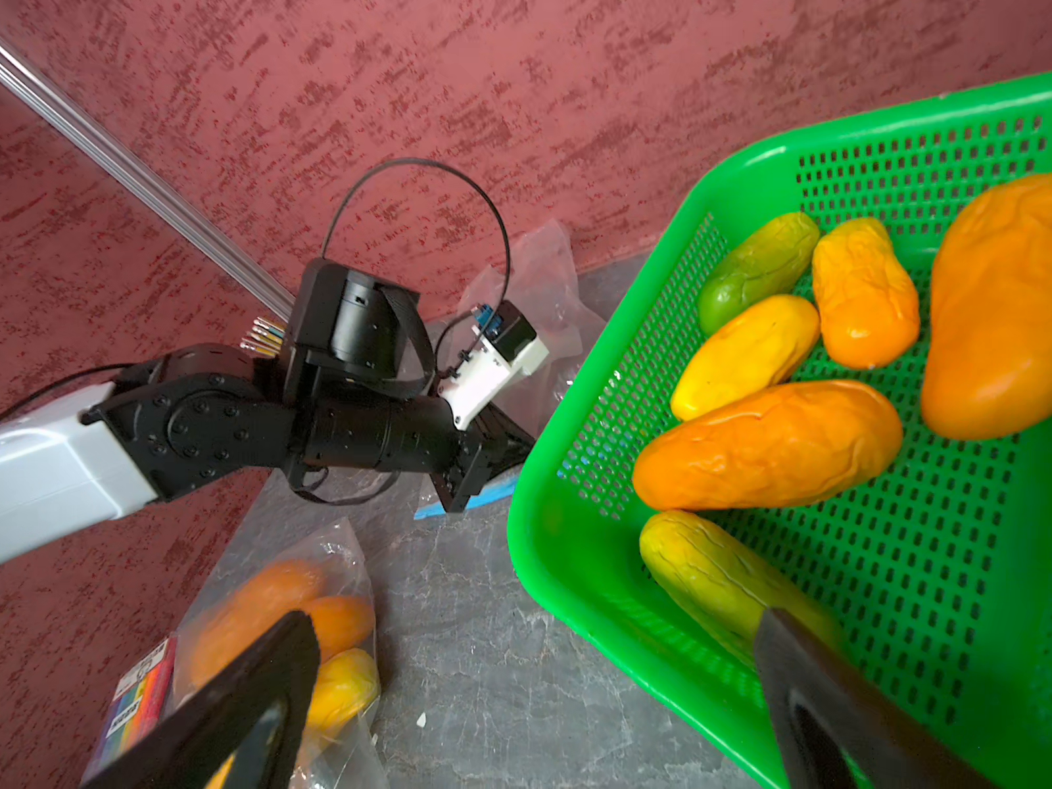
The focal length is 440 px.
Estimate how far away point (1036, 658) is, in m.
0.189
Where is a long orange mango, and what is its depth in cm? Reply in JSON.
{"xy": [765, 444], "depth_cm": 24.5}
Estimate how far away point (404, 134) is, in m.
0.528
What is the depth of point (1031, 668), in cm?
18.9
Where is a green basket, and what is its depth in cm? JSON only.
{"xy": [936, 116], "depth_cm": 28.2}
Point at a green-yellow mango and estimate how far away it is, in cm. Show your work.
Pixel: (711, 574)
Edge pixels: (709, 634), (768, 562)
Span in pixels = √((768 - 709)² + (634 - 562)²) = 93 px
True span ≈ 4.8 cm
Distance from the camera = focal length × true span / span in pixels = 440 × 4.8 / 93 = 22.7 cm
